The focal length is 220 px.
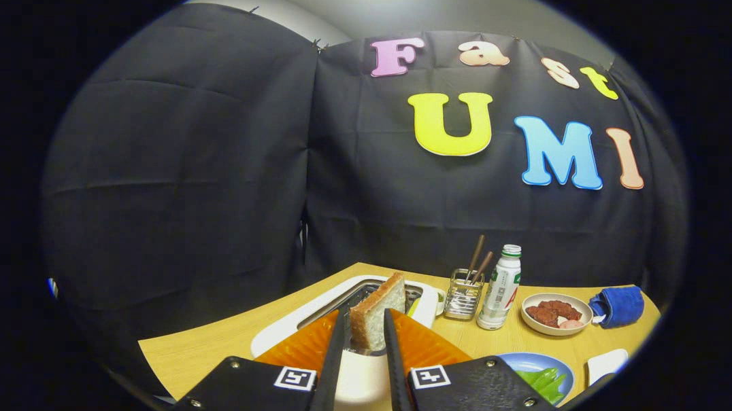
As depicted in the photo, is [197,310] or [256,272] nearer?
[197,310]

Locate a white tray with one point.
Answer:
(606, 364)

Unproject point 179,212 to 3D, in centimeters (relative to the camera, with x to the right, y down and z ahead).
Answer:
(-54.5, 1.2, 46.2)

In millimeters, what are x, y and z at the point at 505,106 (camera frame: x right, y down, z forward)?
(519, -441, 613)

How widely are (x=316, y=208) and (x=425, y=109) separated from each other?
2.050ft

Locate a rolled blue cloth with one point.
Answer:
(618,305)

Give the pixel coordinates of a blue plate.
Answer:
[539, 361]

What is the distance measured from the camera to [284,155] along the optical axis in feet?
2.59

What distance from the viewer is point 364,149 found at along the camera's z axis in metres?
0.80

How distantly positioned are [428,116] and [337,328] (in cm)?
81.6

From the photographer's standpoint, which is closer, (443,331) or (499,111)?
(443,331)

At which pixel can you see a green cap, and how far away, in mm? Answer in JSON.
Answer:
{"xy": [511, 251], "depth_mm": 319}

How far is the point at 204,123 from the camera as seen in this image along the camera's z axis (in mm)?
502

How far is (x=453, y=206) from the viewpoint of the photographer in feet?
2.25

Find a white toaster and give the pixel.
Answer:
(281, 333)

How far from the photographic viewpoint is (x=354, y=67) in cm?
84.5

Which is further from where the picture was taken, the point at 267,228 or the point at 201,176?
the point at 267,228

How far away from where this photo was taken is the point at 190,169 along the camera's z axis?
48.6cm

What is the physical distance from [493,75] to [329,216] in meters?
0.98

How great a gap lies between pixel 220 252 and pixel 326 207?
45.3 cm

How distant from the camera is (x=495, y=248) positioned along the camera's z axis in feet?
2.05

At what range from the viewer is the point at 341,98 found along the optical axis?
2.788ft
